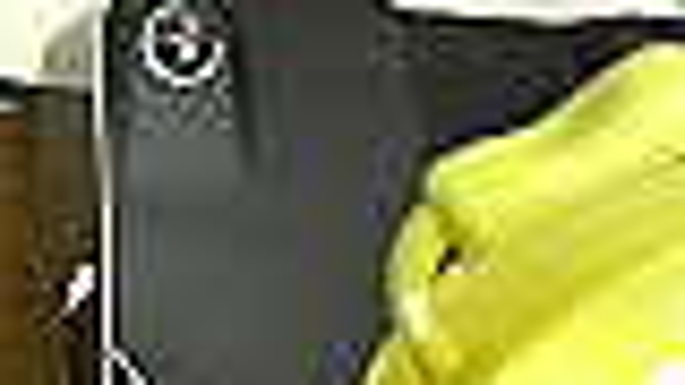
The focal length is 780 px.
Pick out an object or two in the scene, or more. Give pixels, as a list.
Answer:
- smaller pale yellow-green bowl [646,363]

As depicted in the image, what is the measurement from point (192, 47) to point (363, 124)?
0.13 meters

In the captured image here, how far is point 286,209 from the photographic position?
49.5 centimetres

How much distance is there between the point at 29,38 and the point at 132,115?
1.188ft

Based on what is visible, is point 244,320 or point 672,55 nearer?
point 672,55

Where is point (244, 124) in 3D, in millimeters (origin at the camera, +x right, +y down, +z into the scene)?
(-64, -44, 499)

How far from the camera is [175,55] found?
478 millimetres

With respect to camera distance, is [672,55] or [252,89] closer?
[672,55]

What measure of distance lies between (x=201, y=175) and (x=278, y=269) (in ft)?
0.25

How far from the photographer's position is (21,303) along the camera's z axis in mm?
697

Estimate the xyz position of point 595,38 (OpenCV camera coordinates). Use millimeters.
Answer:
(195, -122, 664)

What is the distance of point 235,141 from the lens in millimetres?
493

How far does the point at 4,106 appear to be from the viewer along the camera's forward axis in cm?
72.7

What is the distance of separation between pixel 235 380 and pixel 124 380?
2.54 inches

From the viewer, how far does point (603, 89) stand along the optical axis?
156mm

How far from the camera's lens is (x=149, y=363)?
42.7 cm

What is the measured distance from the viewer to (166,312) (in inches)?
17.36

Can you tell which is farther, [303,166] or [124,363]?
[303,166]
